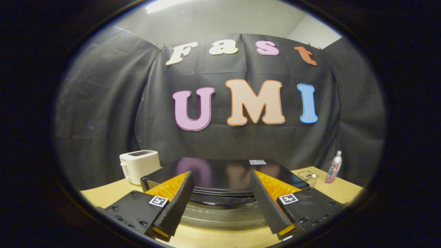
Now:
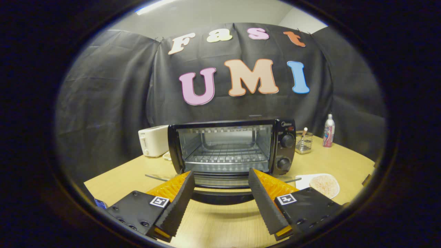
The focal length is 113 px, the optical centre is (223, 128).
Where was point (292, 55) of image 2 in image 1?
[303, 77]
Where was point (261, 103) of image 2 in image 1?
[264, 135]
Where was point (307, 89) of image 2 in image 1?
[315, 118]
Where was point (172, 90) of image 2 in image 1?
[165, 107]
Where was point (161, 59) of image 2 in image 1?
[158, 69]
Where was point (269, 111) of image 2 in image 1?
[272, 144]
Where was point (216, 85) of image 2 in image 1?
[213, 110]
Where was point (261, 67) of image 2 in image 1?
[268, 90]
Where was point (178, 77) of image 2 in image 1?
[172, 94]
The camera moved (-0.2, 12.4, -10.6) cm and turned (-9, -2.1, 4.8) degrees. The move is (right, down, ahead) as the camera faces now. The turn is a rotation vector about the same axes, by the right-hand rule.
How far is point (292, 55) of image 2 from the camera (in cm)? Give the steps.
Same point in image 1: (303, 77)
Lens distortion: too large to triangulate
Depth: about 60.4 cm
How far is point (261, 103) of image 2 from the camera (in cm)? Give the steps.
Same point in image 1: (264, 135)
Lens distortion: too large to triangulate
Depth: about 73.5 cm
